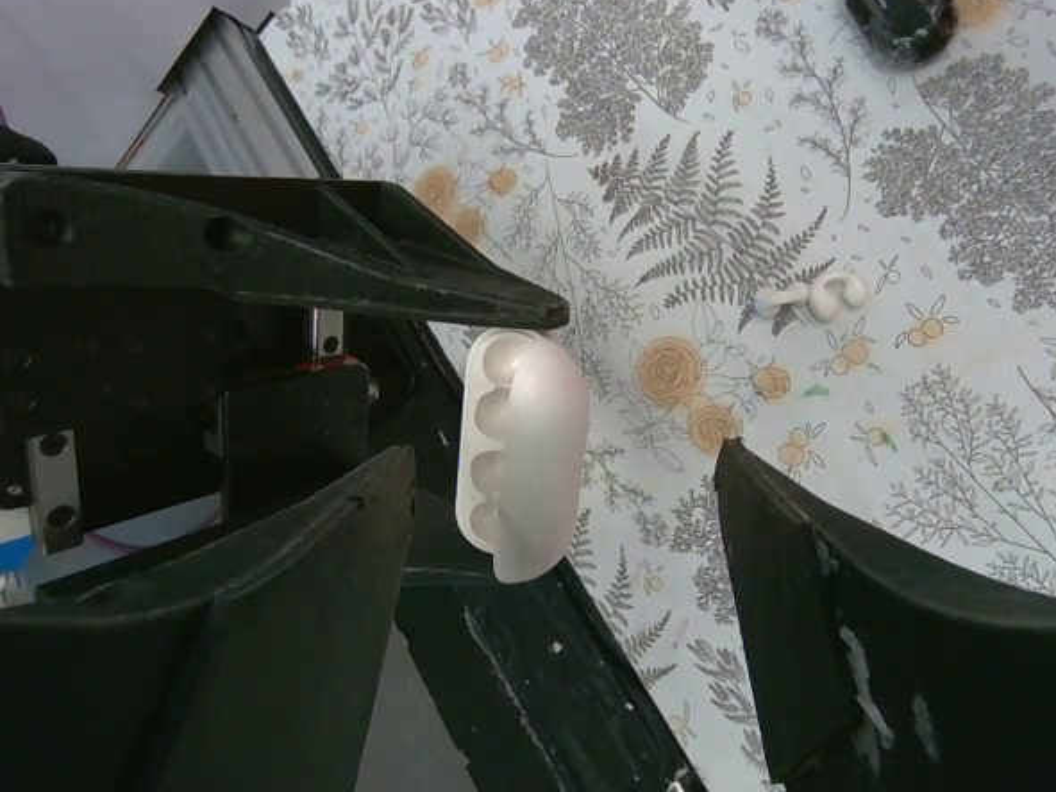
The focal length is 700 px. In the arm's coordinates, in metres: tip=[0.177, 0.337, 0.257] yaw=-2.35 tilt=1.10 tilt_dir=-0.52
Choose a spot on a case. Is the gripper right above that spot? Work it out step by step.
Case: pixel (524, 453)
Where the gripper would land: (786, 477)
Offset right in the image ≈ -0.021 m
Offset up in the image ≈ 0.003 m
Image right, in the arm's axes = (cos(yaw), sin(yaw)) = (cos(-2.35), sin(-2.35)) = (-0.703, -0.711)
Image up, in the arm's axes = (-sin(yaw), cos(yaw)) = (0.711, -0.703)
Move = offset right × image right + offset up × image up = -0.021 × (-0.703, -0.711) + 0.003 × (0.711, -0.703) = (0.017, 0.013) m
New position = tip + move = (0.177, 0.337) + (0.017, 0.013) = (0.194, 0.350) m
Distance to move = √(0.017² + 0.013²) = 0.021 m
Lined up (within 0.02 m)? 0.021 ≥ 0.02, so no
